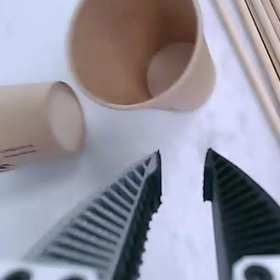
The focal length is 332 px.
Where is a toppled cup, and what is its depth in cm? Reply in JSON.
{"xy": [7, 126], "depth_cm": 23.7}
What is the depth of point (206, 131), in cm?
24.8
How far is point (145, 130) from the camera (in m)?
0.266
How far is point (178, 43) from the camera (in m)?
0.255
